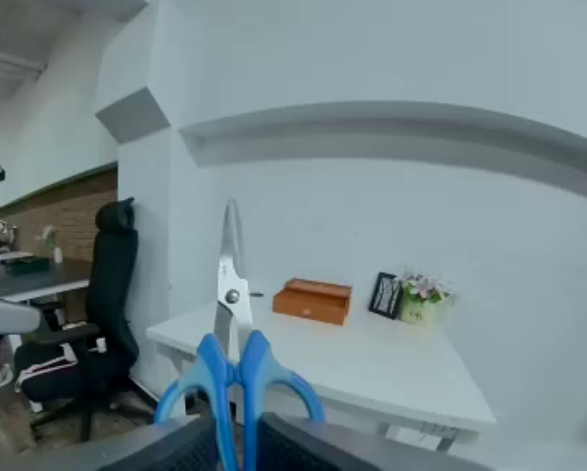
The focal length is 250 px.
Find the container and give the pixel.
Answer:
[312,301]

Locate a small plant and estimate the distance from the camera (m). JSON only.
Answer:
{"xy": [412, 292], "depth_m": 0.827}

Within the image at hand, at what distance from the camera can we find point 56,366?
66.6 centimetres

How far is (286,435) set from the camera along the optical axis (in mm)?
72

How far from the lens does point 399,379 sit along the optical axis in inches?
19.23

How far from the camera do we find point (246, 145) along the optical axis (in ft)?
3.828

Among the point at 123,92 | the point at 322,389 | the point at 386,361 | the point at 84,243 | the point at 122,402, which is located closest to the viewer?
the point at 322,389

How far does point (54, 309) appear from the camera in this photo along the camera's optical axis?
3.046 feet

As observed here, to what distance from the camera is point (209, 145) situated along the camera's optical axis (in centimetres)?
122.6

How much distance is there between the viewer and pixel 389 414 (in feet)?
1.318

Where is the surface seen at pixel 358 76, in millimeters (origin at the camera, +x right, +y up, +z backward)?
(250, 577, -872)

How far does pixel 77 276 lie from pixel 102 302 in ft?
1.443

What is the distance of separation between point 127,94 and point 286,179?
839 mm

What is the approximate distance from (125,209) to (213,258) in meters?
0.507

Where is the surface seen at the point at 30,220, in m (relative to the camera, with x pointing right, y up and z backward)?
(-3.060, 0.357, -1.963)

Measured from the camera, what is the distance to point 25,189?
177.6cm

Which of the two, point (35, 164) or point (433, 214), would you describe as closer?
point (433, 214)

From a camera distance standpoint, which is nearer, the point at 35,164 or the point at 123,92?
the point at 123,92

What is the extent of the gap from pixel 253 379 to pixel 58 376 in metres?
1.203
